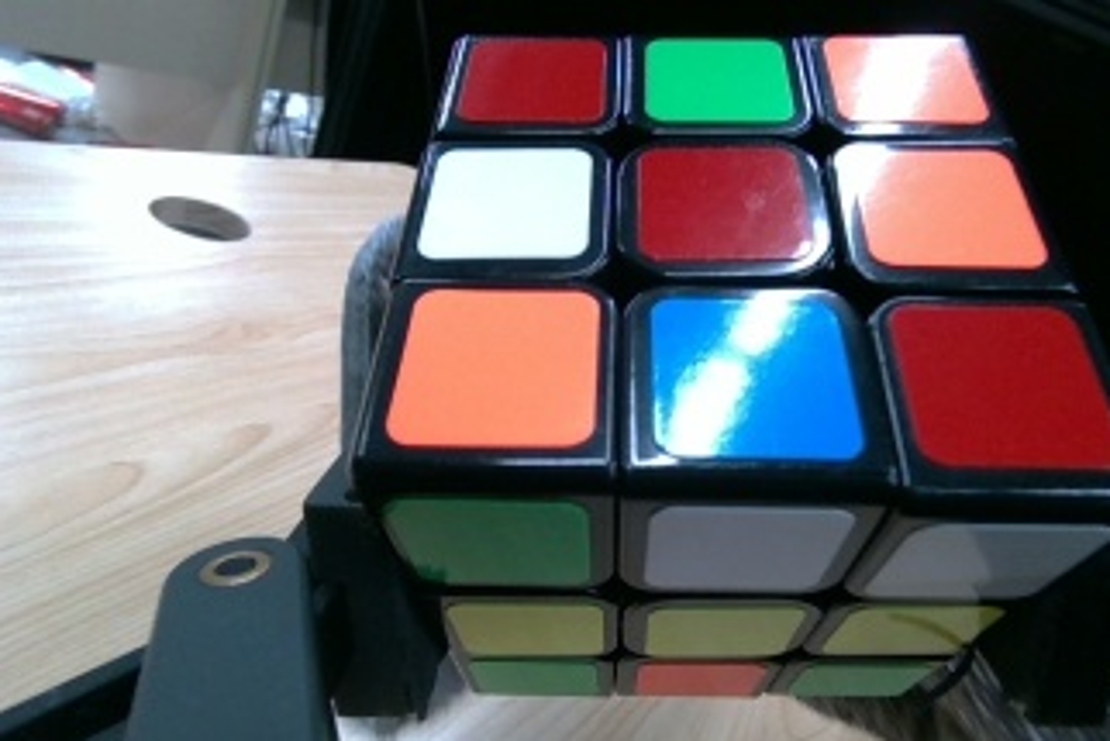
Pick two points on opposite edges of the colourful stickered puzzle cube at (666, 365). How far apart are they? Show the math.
True size ≈ 6.5 cm
Endpoints: (377, 365), (1101, 365)
Size in the image = 1101 − 377 = 724 px
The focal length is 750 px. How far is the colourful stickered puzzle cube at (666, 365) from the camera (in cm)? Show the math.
Distance from the camera = focal length × true size ÷ size in the image = 750 × 6.5 ÷ 724 = 6.7 cm
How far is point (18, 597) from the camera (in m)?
0.192
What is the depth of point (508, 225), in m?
0.075
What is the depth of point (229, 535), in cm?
23.7
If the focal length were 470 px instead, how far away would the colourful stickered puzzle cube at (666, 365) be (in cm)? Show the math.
Distance from the camera = focal length × true size ÷ size in the image = 470 × 6.5 ÷ 724 = 4.2 cm
